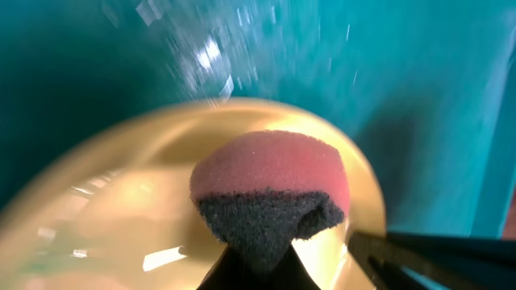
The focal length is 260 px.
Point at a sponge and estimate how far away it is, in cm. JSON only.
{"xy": [269, 189], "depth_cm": 7.0}
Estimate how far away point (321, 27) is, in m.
0.13
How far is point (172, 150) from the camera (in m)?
0.11
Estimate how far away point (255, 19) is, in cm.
11.5
